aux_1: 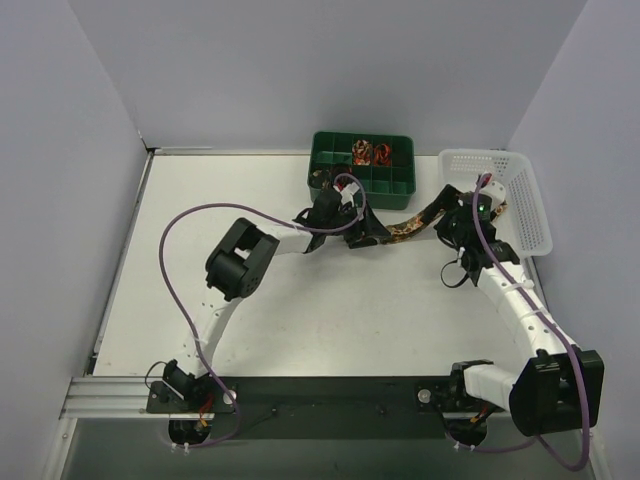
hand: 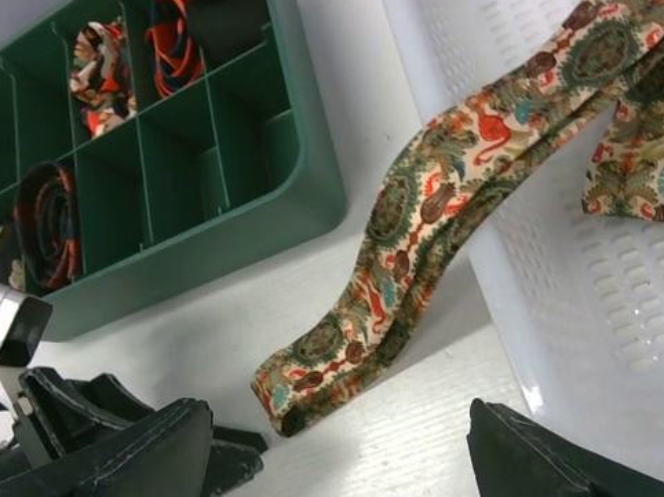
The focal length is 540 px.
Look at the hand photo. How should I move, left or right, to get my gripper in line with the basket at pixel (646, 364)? right
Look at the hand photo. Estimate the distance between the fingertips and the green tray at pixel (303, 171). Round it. 18 centimetres
